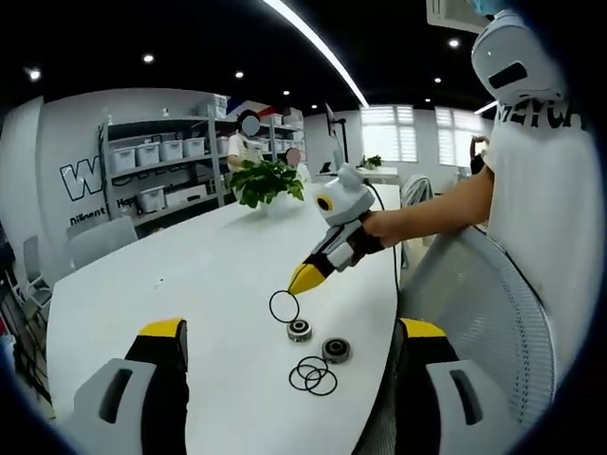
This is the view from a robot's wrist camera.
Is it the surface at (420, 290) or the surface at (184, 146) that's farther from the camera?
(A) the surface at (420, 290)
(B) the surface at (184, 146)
(B)
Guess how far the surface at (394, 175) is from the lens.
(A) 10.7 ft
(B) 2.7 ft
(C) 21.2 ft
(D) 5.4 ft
(A)
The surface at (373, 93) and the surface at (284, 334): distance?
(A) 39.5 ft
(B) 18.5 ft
(B)
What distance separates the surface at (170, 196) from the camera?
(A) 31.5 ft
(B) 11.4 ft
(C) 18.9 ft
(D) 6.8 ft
(D)
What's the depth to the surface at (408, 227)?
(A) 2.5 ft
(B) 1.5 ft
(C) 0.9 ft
(C)
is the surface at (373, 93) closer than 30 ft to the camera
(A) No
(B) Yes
(B)
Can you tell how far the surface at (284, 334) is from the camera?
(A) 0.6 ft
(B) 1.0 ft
(B)
